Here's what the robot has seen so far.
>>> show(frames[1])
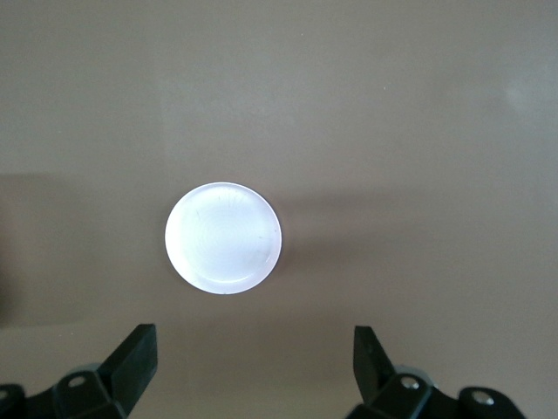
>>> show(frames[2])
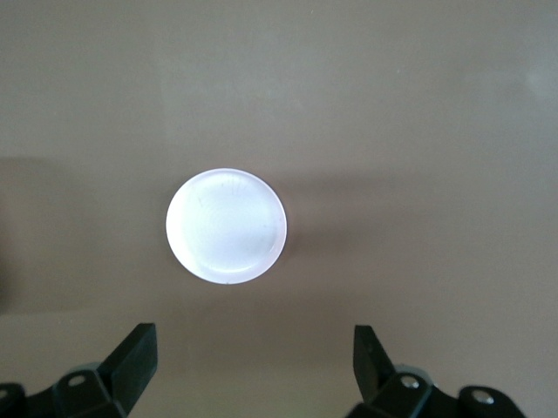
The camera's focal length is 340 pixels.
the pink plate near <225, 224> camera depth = 0.535 metres
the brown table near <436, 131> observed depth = 0.510 metres
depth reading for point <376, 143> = 0.513 metres
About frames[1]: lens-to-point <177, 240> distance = 0.549 metres
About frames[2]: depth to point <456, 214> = 0.542 metres
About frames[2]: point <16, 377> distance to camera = 0.591 metres
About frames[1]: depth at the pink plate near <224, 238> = 0.554 metres
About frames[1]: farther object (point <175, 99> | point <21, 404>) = point <175, 99>
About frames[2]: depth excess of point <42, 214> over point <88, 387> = 0.422 metres
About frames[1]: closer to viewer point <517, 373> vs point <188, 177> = point <188, 177>
